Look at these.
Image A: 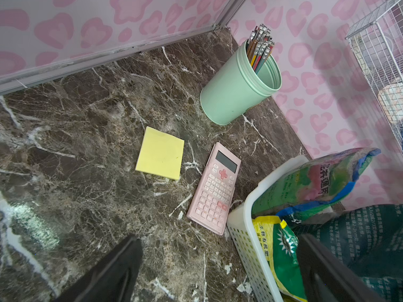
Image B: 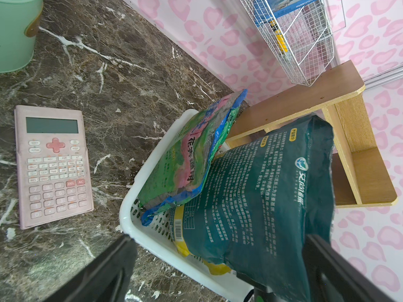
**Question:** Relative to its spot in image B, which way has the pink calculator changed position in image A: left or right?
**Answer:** Right.

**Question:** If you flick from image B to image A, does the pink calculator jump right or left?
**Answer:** Right.

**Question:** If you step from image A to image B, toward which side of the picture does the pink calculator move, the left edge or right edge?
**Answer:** Left edge.

